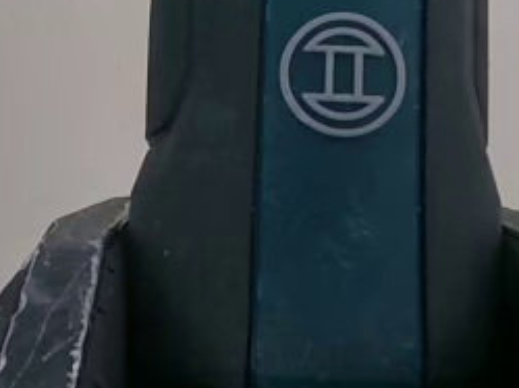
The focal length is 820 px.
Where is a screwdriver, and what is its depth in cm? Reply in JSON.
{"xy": [314, 220], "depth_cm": 7.2}
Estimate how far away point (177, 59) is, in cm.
7.8
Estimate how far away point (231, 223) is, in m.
0.073
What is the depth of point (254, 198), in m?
0.073
